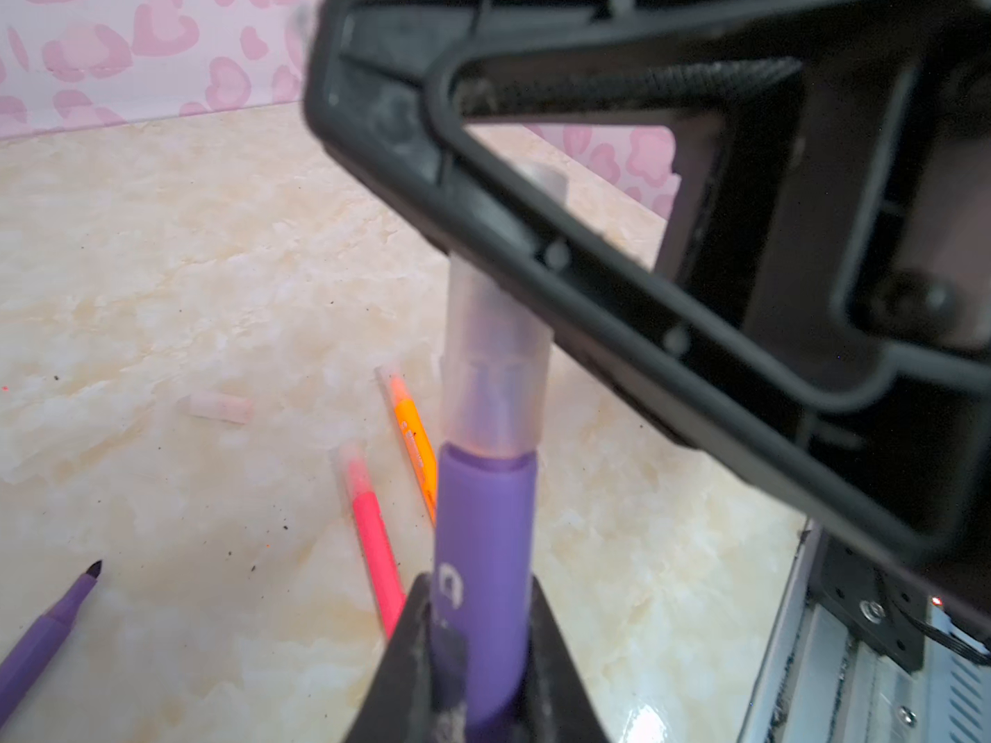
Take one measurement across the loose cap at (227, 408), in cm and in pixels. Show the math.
Physical size ≈ 4.5 cm
Edge pixels: (184, 400), (253, 413)
Apparent size = √((253 − 184)² + (413 − 400)²) = 70 px
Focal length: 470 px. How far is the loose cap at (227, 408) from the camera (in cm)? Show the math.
Depth = focal length × physical size / apparent size = 470 × 4.5 / 70 = 30.2 cm
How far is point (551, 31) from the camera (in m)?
0.053
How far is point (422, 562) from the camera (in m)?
0.279
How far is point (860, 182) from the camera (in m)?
0.053
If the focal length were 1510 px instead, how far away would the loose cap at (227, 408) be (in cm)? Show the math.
Depth = focal length × physical size / apparent size = 1510 × 4.5 / 70 = 97.1 cm
